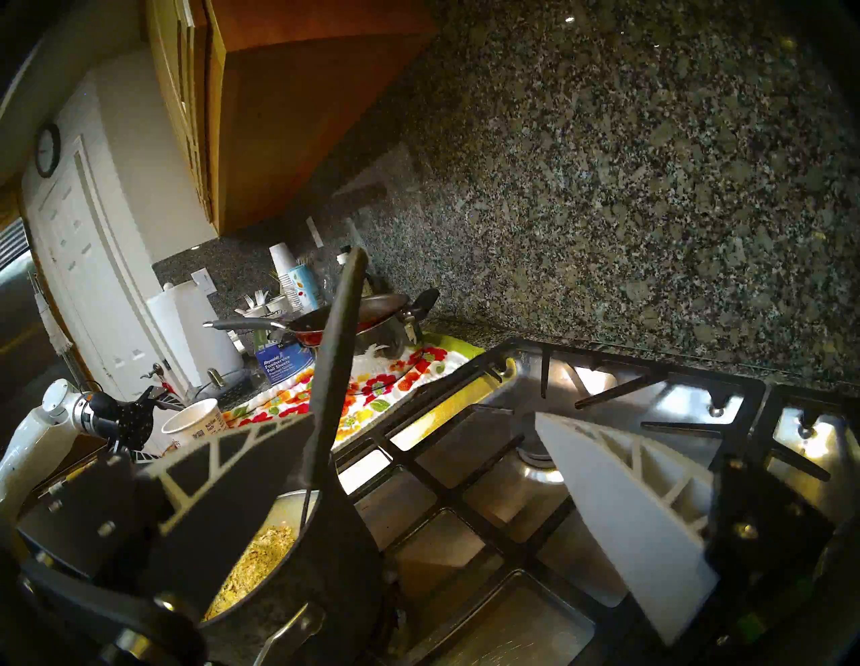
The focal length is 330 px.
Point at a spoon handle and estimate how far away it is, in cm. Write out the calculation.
Pixel: (336, 372)
Edge pixels: (311, 489), (353, 248)
Apparent span = √((353 − 311)² + (489 − 248)²) = 245 px
Real span ≈ 12.3 cm
Depth = focal length × real span ÷ apparent span = 330 × 12.3 ÷ 245 = 16.6 cm
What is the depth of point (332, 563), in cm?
15.0
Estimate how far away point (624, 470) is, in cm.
6.6
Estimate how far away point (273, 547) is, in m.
0.19
